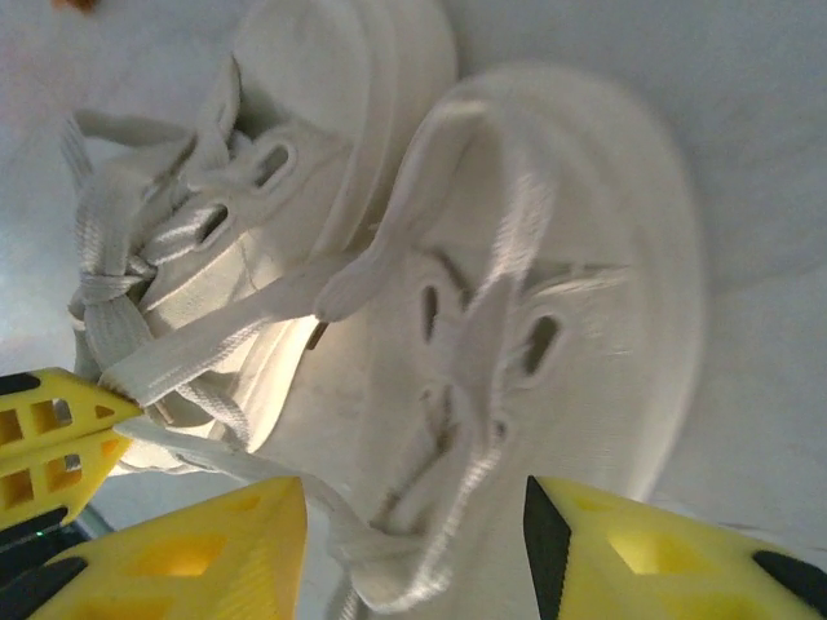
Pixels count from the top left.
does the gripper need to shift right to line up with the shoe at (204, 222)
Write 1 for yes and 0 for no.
0
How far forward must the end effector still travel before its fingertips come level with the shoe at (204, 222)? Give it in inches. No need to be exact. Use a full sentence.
The shoe at (204, 222) lies ahead of the gripper tips, along the gripper axis, by 4 inches.
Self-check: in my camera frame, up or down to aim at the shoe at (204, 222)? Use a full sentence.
To line up on the shoe at (204, 222), the camera view shows the gripper should go up.
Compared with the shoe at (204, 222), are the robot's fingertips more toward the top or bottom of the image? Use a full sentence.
The robot's fingertips are nearer the bottom of the image than the shoe at (204, 222).
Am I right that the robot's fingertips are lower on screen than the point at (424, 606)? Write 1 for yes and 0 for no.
0.
